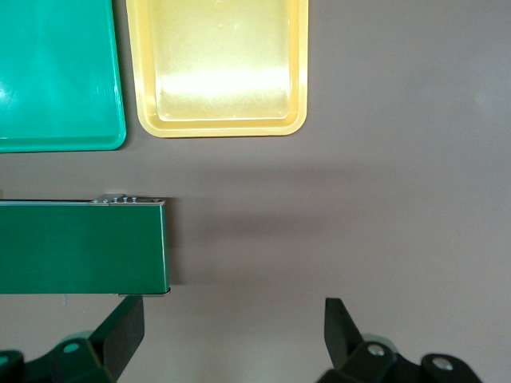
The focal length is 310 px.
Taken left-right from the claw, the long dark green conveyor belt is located 26.5 centimetres to the left.
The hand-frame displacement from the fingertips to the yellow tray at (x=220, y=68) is 4.5 centimetres to the left, 22.0 centimetres up and 35.8 centimetres forward.
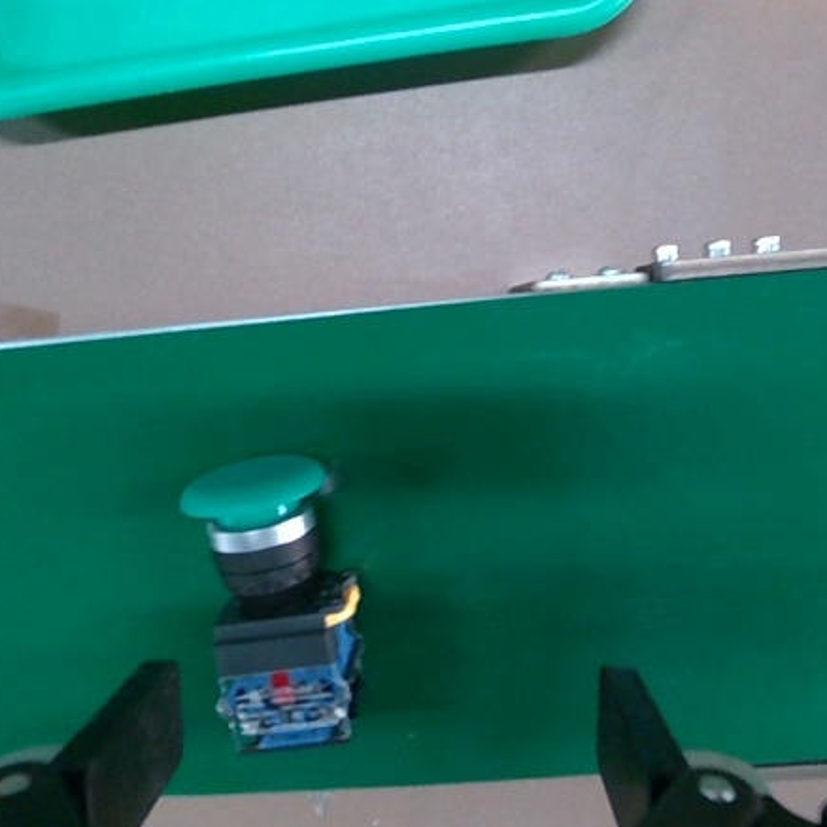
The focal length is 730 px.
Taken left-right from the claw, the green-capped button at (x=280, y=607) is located 3.3 centimetres to the left.
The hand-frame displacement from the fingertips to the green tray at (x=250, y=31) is 5.7 centimetres to the left, 18.6 centimetres up and 11.6 centimetres forward.
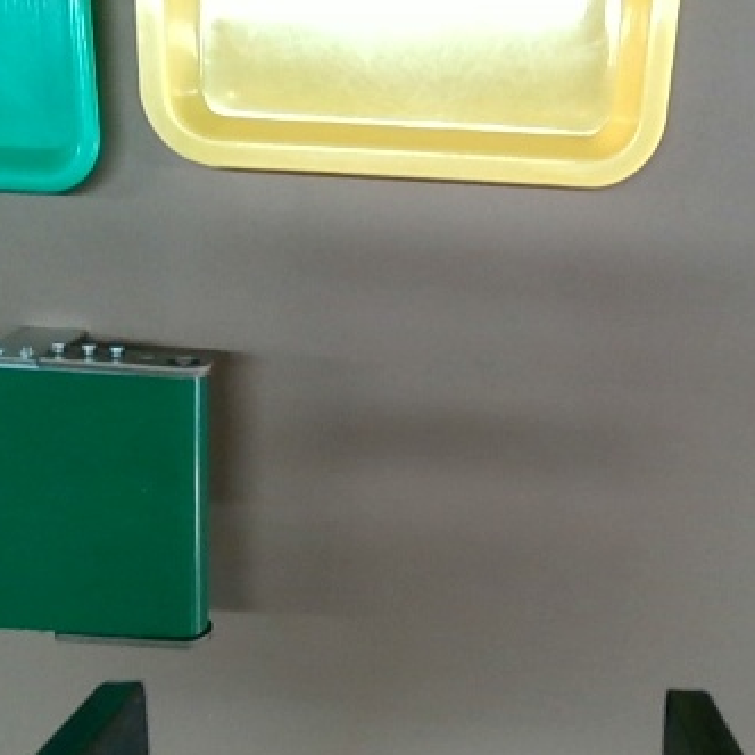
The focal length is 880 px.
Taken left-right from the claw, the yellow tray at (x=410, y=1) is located 1.8 centimetres to the left.
